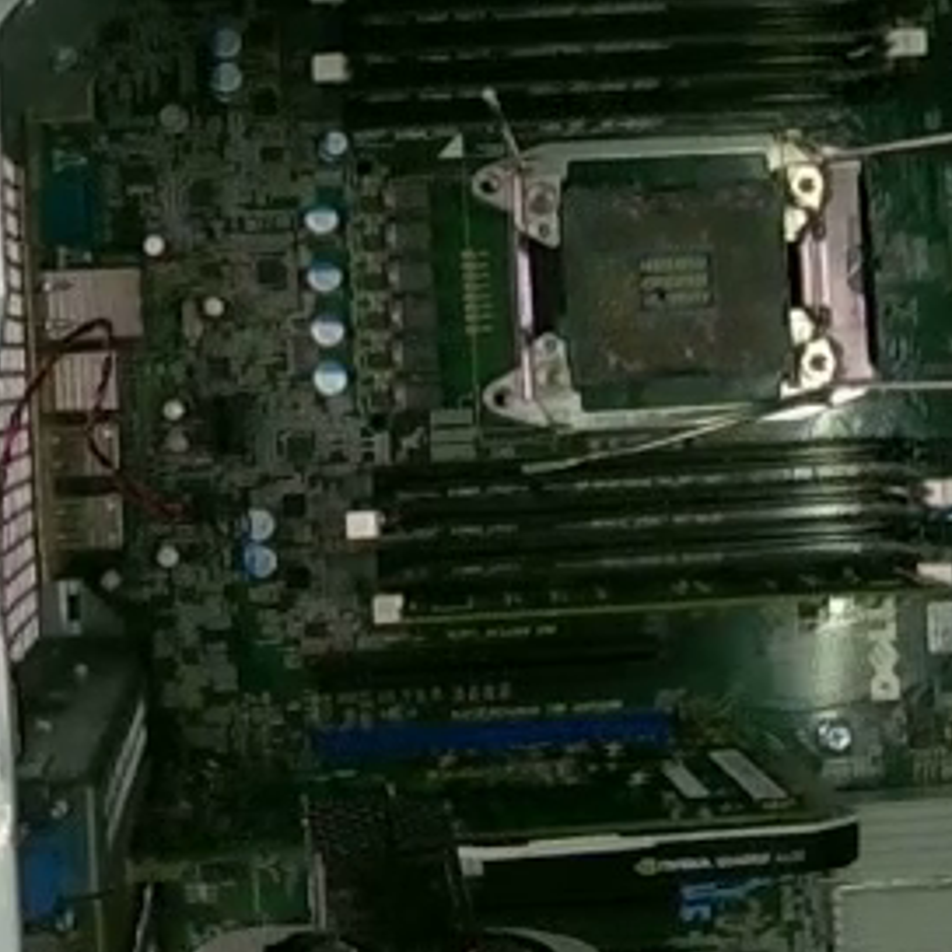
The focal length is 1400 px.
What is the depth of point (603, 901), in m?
0.355
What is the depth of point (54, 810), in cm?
24.8
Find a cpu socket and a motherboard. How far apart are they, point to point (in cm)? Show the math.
Cpu socket: at (691, 267), depth ≈ 36.3 cm
Motherboard: at (621, 390), depth ≈ 36.2 cm
Difference in the image plane ≈ 3.7 cm
Depth difference = 36.3 − 36.2 = 0.1 cm
Total distance = √(difference in the image plane² + depth difference²) = √(3.7² + 0.1²) = 3.7 cm
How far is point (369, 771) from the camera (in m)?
0.351
